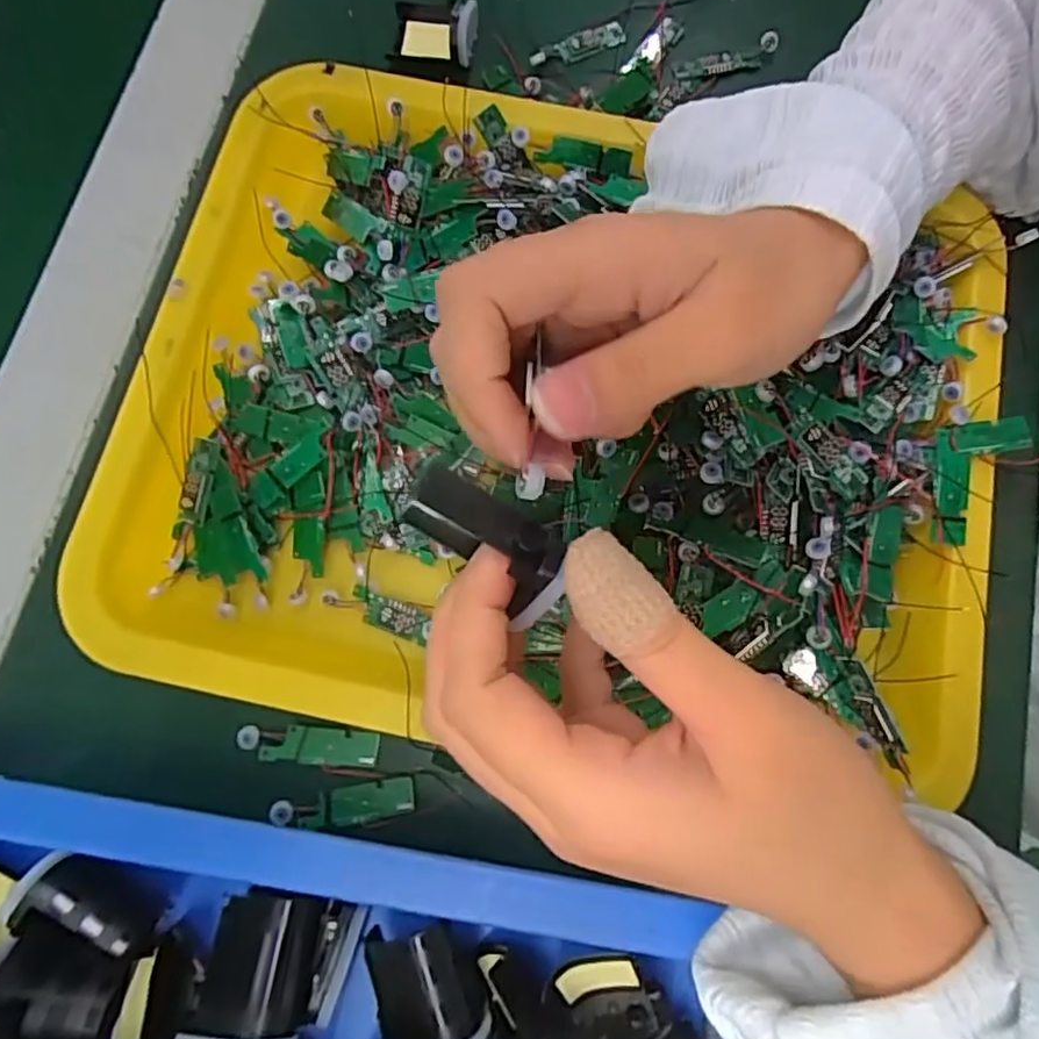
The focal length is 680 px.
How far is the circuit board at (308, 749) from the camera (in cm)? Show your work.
Edges: (235, 737), (379, 753)
Real size ≈ 5.5 cm
Apparent size = √((379 - 235)² + (753 - 737)²) = 145 px
Depth = focal length × real size / apparent size = 680 × 5.5 / 145 = 25.8 cm
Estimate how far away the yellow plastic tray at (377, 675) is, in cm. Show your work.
Edges: (114, 415), (992, 583)
Real size ≈ 35.7 cm
Apparent size = √((992 - 114)² + (583 - 415)²) = 894 px
Depth = focal length × real size / apparent size = 680 × 35.7 / 894 = 27.2 cm
